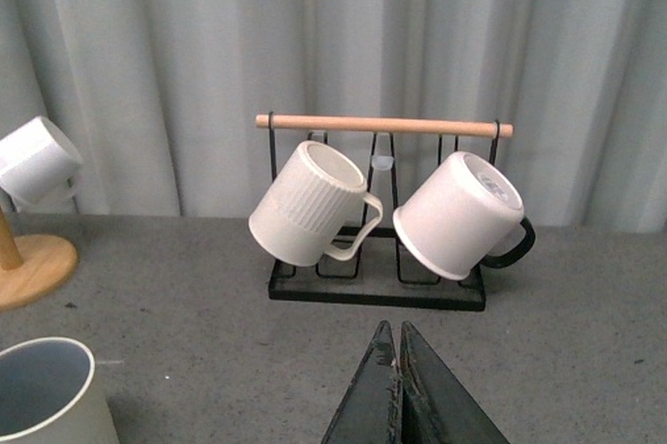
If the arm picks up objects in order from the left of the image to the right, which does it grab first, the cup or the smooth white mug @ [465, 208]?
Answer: The cup.
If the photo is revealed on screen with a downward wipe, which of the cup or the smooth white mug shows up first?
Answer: The smooth white mug.
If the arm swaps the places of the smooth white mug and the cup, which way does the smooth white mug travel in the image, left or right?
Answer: Left.
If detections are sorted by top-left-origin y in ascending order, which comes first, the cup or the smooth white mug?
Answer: The smooth white mug.
